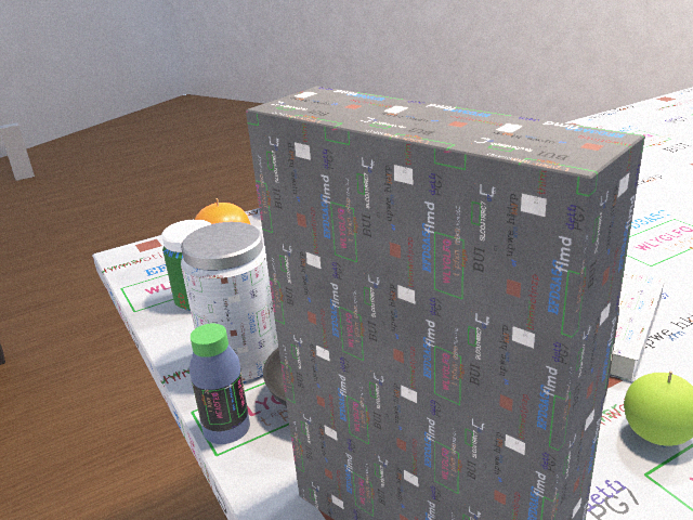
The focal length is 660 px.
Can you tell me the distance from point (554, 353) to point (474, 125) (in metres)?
0.115

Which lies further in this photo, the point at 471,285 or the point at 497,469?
the point at 497,469

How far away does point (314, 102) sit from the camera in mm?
379

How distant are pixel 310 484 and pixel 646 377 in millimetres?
288

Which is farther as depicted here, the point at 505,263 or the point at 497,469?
the point at 497,469

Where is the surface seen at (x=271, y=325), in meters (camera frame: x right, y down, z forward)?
(-0.074, 0.064, 0.647)

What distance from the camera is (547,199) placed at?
27.3cm

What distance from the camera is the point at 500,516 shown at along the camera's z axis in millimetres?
372

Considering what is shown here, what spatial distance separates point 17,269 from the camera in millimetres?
2672

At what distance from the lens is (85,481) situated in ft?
5.363

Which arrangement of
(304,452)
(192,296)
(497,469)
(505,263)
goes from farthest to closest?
(192,296), (304,452), (497,469), (505,263)

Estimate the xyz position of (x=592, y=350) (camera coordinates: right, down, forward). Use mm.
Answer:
(121, 44, 323)

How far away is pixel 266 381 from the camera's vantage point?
0.594 metres

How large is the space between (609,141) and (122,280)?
0.701m

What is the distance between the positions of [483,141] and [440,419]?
16.2 cm

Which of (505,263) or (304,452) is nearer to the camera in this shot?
(505,263)

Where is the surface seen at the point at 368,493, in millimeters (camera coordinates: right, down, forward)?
(15, 160, 454)

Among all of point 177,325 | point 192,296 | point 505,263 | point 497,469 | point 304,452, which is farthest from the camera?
point 177,325

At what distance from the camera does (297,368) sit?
0.450 meters

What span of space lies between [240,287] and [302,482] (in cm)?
18.4

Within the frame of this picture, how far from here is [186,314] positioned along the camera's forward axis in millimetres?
772

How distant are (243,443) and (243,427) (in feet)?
0.046

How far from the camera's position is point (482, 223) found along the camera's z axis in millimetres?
299
